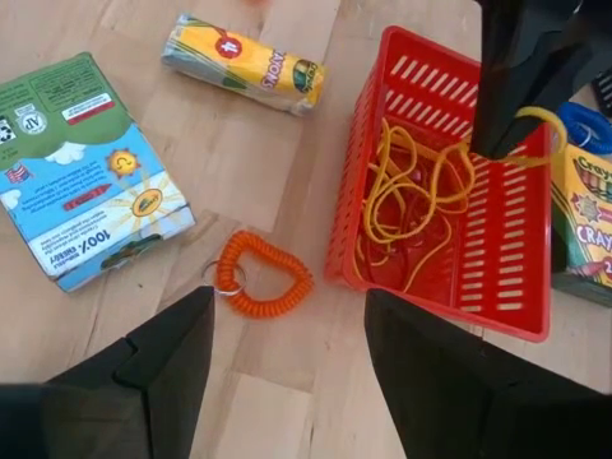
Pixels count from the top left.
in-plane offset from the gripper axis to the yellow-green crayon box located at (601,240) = 21.6 centimetres right / 4.5 centimetres down.
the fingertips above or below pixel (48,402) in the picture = Above.
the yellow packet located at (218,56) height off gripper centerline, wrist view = 6.6 centimetres up.
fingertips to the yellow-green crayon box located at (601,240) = 27.0 centimetres.
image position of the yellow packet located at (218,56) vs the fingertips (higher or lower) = Higher.
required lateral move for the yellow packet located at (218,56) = Left.
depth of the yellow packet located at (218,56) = 23.6 centimetres.
